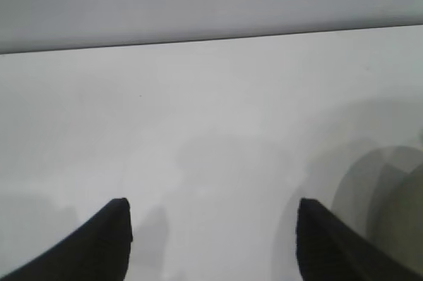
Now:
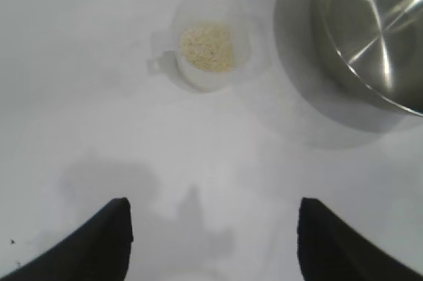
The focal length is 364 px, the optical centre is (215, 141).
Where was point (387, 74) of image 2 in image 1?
out of view
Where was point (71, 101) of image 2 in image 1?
out of view
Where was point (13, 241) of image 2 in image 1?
out of view
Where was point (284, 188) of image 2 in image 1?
out of view
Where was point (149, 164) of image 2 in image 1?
out of view
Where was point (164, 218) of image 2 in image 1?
out of view
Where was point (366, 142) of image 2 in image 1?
out of view
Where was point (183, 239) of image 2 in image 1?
out of view
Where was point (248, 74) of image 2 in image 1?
out of view
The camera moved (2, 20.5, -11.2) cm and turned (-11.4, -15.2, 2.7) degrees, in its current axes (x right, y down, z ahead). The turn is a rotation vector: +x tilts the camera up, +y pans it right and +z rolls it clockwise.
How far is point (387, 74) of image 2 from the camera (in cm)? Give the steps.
In image 1: out of view, so can't triangulate
Depth ≈ 38.7 cm
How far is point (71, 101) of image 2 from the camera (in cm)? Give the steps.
In image 1: out of view, so can't triangulate
Depth ≈ 34.7 cm
